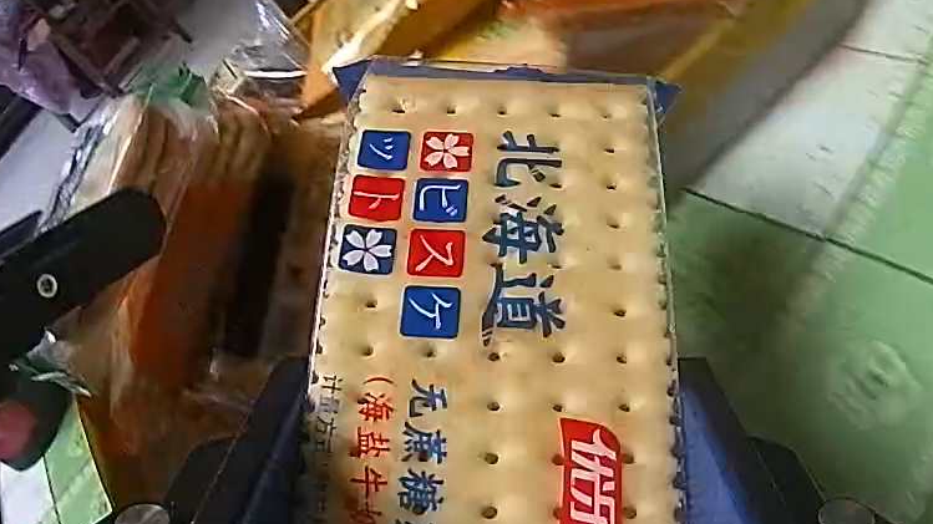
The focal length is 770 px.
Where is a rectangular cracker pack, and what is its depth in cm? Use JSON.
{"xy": [491, 482], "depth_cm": 10.1}
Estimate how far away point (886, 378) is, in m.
0.15
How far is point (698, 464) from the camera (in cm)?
9.6
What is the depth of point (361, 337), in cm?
11.4
